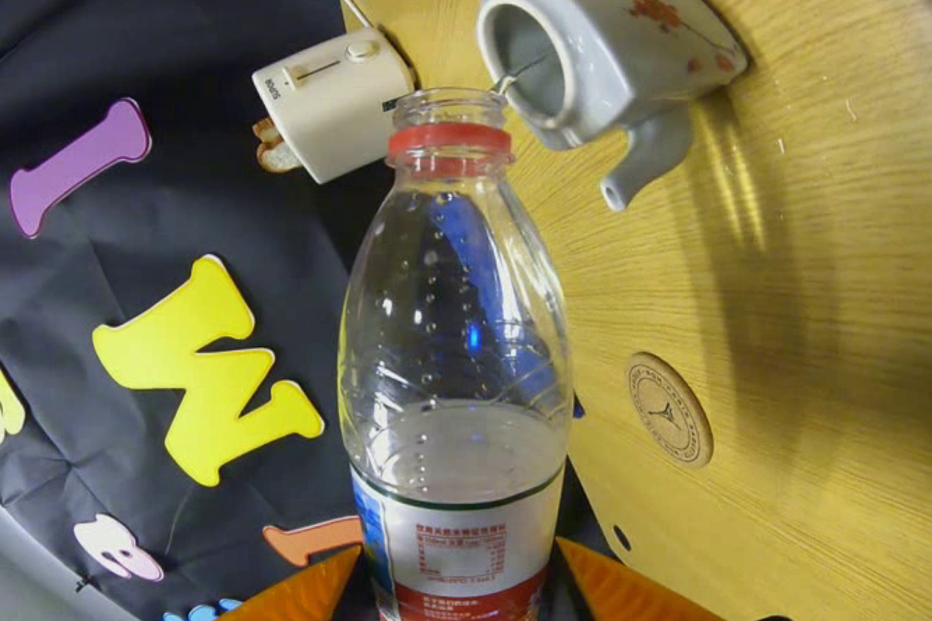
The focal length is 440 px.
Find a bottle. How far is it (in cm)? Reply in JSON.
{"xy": [455, 342], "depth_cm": 9.6}
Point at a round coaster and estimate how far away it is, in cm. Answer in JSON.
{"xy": [666, 405], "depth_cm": 29.8}
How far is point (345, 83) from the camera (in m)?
0.326
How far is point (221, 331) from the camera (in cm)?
57.8
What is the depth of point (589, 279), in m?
0.316
